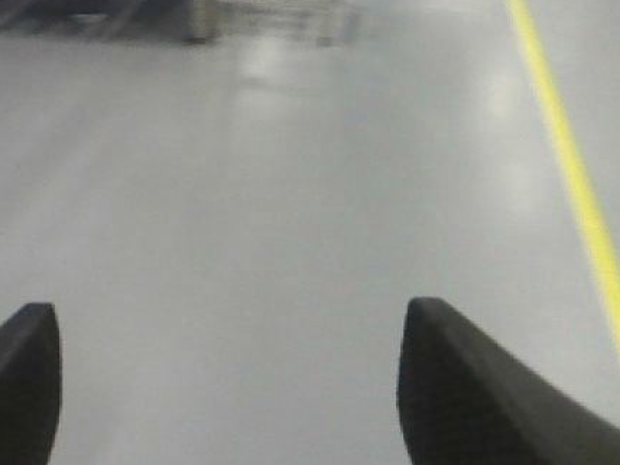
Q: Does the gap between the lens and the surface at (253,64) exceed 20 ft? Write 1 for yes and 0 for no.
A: 0
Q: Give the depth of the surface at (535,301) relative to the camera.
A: The estimated depth of the surface at (535,301) from the camera is 5.6 ft.
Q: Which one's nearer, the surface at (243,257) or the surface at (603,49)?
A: In the comparison between the surface at (243,257) and the surface at (603,49), the closer to the camera is the surface at (243,257).
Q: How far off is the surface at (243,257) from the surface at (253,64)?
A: As the crow flies, the surface at (253,64) to the surface at (243,257) is 4.0 ft.
